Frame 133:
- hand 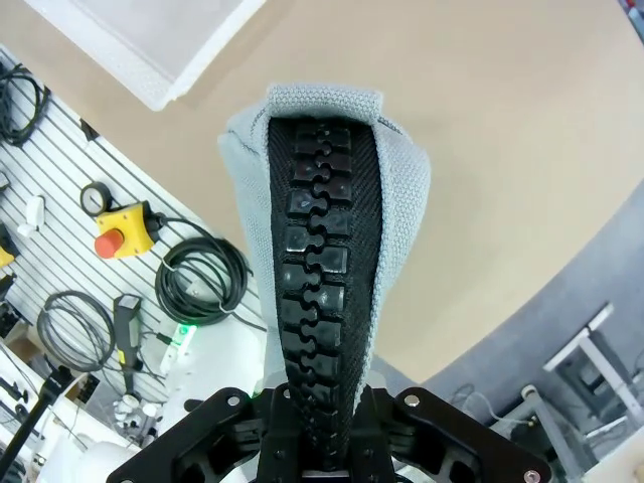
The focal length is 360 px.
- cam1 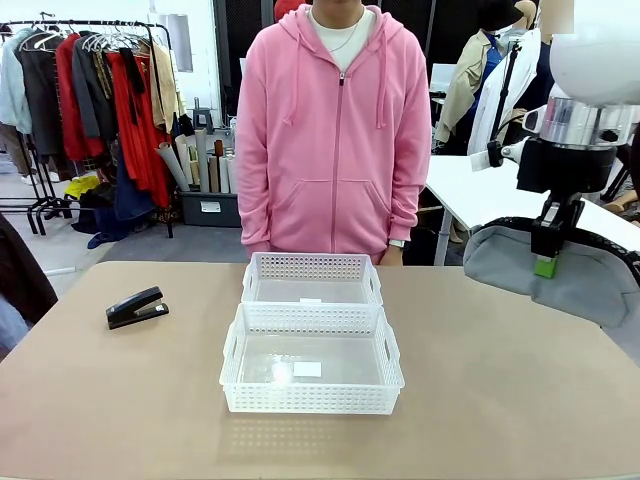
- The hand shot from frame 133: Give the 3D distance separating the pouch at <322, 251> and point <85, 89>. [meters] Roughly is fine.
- 0.44 metres
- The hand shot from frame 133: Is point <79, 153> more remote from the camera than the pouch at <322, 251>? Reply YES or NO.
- YES
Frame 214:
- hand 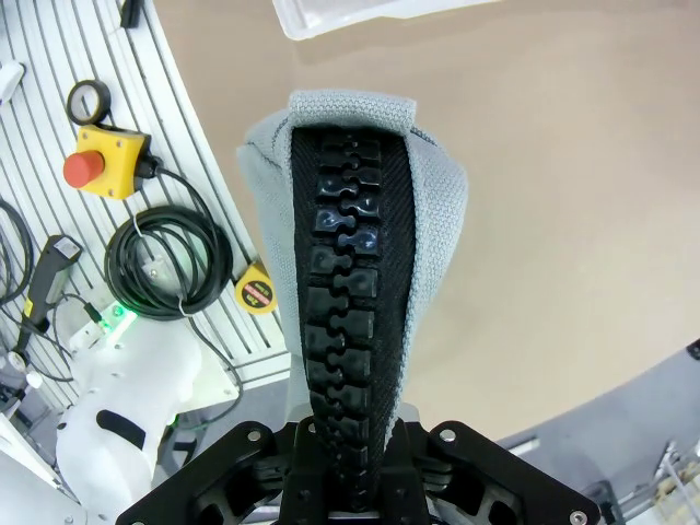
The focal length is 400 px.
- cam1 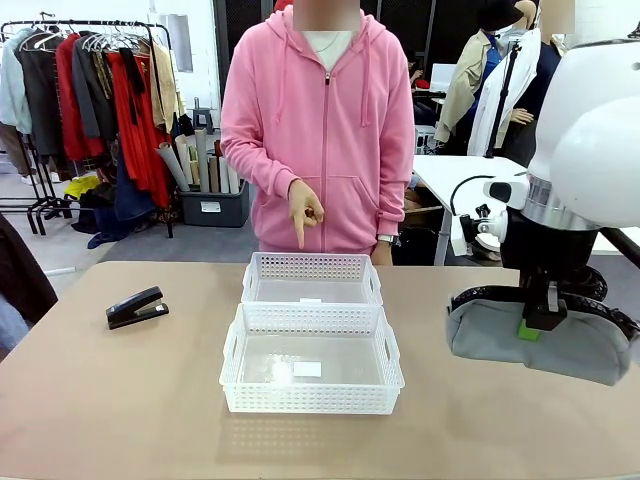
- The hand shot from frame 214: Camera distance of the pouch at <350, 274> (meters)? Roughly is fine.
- 0.07 metres
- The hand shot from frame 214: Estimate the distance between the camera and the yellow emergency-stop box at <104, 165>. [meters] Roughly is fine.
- 0.37 metres
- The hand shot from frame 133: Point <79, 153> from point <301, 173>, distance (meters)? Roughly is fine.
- 0.61 metres
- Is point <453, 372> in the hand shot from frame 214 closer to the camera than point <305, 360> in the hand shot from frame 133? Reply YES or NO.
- NO
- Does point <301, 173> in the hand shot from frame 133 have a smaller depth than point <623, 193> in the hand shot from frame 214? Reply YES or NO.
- YES
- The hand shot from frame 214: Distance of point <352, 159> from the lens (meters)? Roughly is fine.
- 0.07 metres
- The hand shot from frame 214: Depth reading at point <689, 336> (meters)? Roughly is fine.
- 0.43 metres
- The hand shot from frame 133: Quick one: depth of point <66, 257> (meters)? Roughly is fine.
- 0.59 metres
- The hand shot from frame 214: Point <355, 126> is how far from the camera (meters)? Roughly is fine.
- 0.08 metres
